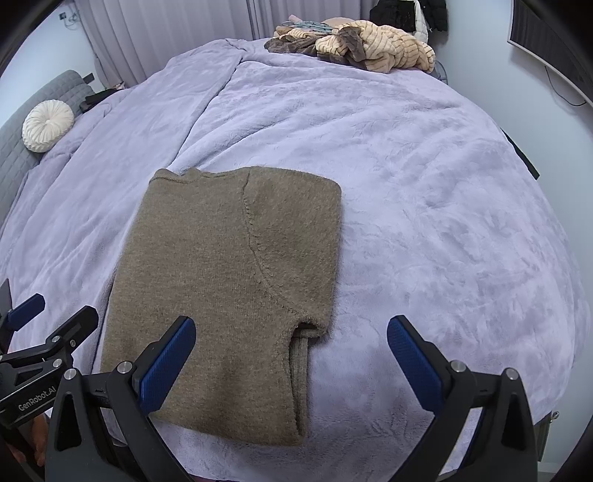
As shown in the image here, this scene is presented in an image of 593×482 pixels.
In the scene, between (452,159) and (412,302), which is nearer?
(412,302)

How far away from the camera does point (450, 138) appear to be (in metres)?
0.282

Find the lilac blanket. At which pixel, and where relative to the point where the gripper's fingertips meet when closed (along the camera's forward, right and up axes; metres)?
(426, 208), offset (0.105, 0.162, 0.091)

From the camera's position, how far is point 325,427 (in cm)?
13.0

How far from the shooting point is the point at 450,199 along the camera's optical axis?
0.235 metres

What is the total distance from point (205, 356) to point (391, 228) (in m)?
0.213

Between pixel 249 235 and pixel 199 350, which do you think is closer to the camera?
pixel 199 350

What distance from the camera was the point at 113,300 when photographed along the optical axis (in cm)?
16.8

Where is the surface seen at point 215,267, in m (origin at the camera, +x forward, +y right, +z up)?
(0.188, -0.064, -0.012)

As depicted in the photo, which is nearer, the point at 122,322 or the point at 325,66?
the point at 122,322

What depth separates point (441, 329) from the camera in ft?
0.524

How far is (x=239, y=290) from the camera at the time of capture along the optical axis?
17.7 cm

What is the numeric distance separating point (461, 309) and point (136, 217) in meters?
0.362

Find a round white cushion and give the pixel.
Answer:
[46,126]

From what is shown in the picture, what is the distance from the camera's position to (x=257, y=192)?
0.735 ft

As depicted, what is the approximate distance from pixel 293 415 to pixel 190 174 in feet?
1.001

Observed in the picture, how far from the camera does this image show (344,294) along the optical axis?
19.2 cm

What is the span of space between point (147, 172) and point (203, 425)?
0.397m

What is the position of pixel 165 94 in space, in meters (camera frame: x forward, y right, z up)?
(0.513, -0.398, 0.506)

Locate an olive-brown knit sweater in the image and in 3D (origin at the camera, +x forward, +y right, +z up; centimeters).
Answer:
(230, 282), at (18.1, -4.9, -2.3)
